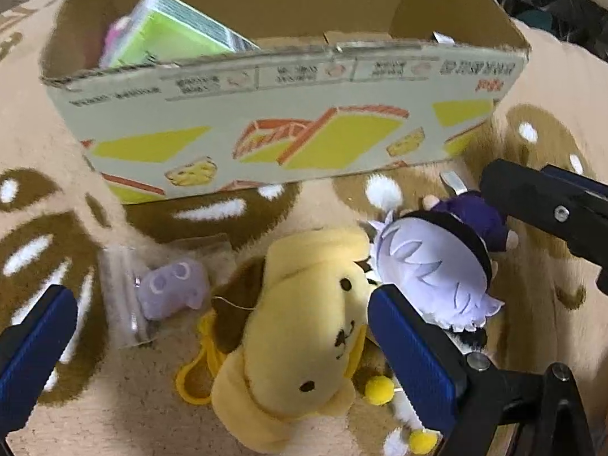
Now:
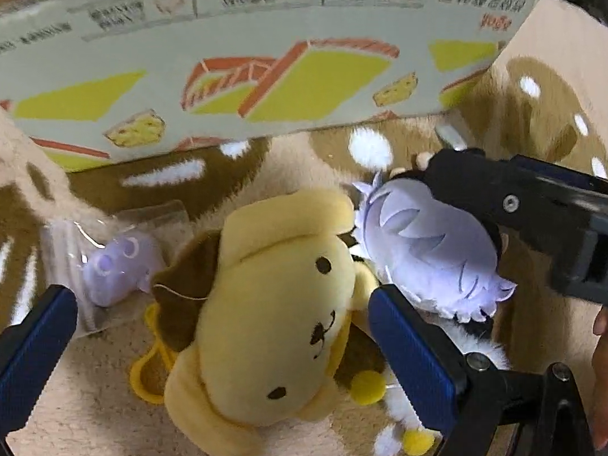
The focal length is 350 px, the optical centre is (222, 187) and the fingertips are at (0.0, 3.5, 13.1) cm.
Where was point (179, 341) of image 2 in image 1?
[229, 344]
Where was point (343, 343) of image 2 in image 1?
[359, 350]
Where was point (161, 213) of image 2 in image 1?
[208, 243]
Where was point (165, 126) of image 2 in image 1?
[216, 170]
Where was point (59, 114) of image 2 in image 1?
[132, 155]
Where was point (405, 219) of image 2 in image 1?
[411, 249]
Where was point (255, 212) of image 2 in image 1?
[293, 241]
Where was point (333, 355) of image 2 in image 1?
[351, 359]
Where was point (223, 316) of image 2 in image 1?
[266, 324]
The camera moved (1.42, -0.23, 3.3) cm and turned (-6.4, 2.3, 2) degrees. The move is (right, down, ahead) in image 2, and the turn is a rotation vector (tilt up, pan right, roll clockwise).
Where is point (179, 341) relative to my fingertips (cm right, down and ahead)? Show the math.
In image 1: (229, 344)
Lens distortion: small
Corrected for the turn = (229, 344) rotated by (6.4, -2.3, -2) degrees = (220, 299)
Disparity in y = 299 - 341 = -42 px
Pixels from centre = 299 - 187 = 112 px
Depth = (focal length * move down - pixels from centre * move ahead) / disparity = (350 * (-0.23) - 112 * 3.3) / (-42) = (-80.5 - 369.6) / (-42) = -450.1 / (-42) = 10.7 cm
Right of the camera ≈ -1.4 cm
Down from the camera ≈ 5.1 cm
Offset = (right, down, depth) - fingertips = (-1.4, 5.1, 10.7) - (0.0, 3.5, 13.1) = (-1.4, 1.6, -2.4) cm
Would closing now pinch that exact spot? maybe
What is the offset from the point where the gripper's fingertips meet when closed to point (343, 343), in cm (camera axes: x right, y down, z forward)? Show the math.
In image 1: (359, 350)
Lens distortion: too large to triangulate
Depth ≈ 12.1 cm
Right of the camera ≈ 4.7 cm
Down from the camera ≈ 6.1 cm
Offset = (right, down, depth) - fingertips = (4.7, 6.1, 12.1) - (0.0, 3.5, 13.1) = (4.7, 2.6, -1.0) cm
Would closing now pinch that exact spot? no
